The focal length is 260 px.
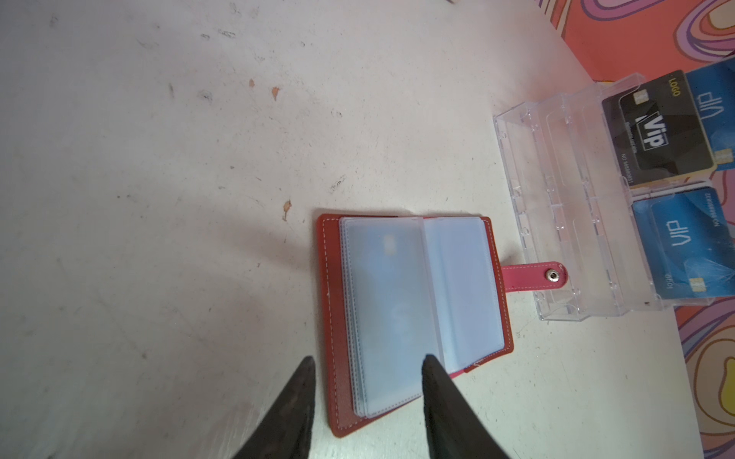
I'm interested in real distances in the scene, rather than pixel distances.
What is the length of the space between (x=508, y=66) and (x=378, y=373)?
1.180 ft

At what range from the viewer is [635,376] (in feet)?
1.139

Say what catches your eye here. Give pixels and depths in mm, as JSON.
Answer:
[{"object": "open card holder", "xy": [332, 278], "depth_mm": 135}]

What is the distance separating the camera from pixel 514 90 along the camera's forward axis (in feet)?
1.035

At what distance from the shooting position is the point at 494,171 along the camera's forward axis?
255 mm

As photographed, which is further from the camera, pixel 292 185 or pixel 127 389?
pixel 292 185

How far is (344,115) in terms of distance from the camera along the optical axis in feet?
0.555

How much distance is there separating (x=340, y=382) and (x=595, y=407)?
313 mm

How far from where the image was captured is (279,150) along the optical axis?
0.462 ft

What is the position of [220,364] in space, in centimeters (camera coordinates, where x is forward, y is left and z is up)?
(10.9, 6.4, -5.5)

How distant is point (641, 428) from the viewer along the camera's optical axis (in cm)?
32.4

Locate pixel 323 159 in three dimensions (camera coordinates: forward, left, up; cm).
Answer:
(15.5, 2.9, 3.7)

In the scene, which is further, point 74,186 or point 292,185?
point 292,185

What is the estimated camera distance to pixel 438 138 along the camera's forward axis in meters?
0.218

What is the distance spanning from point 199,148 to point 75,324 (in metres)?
0.076

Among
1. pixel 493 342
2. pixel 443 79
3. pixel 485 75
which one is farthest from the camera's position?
pixel 485 75

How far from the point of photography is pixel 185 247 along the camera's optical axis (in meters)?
0.110

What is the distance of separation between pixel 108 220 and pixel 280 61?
11.4 centimetres
